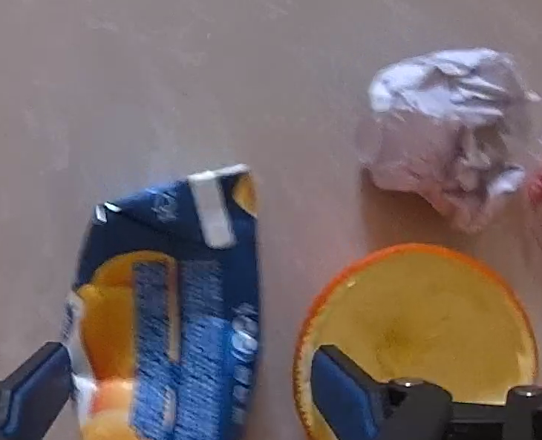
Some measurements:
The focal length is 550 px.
sensor-to-point at (279, 116) distance (inches): 8.1
the point at (429, 115) or the point at (435, 47) in front: point at (429, 115)
the point at (279, 116) / the point at (76, 117) distance (inches): 3.0
distance camera to the point at (194, 165) (inches): 7.8
camera depth of the point at (354, 340) (inches): 7.6
